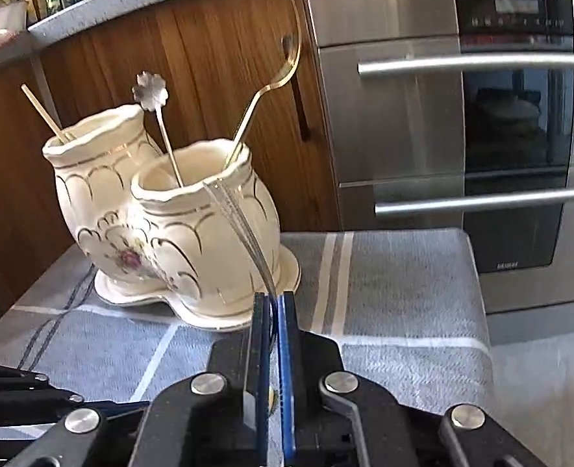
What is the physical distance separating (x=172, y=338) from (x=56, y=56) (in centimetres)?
55.3

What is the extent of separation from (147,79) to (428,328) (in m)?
0.263

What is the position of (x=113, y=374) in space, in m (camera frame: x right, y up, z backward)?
(-0.127, -0.106, -0.263)

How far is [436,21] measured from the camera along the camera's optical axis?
0.455 m

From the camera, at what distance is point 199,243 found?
23.0 cm

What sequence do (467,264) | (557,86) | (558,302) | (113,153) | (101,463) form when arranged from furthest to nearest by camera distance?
(558,302), (557,86), (467,264), (113,153), (101,463)

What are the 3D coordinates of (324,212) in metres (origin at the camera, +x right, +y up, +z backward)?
(0.062, 0.033, -0.648)

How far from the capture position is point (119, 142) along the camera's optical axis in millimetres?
250

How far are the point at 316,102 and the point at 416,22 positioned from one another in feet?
0.599

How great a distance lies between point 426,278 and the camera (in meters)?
0.291

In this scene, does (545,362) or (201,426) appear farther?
(545,362)

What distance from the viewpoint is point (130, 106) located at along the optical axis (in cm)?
29.2

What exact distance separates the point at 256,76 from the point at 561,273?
660 mm

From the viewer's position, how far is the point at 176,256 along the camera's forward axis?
0.234 m

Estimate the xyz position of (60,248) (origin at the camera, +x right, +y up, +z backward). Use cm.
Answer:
(-40.5, -3.2, -63.8)

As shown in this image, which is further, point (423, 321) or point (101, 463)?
point (423, 321)

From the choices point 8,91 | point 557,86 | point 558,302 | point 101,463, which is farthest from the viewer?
point 558,302

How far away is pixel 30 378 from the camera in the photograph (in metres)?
0.188

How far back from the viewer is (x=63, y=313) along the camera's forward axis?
328 mm

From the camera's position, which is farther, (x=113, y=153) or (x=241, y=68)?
(x=241, y=68)

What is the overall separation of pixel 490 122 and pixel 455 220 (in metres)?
0.171

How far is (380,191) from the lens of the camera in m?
0.611

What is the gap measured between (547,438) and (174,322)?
71.7cm
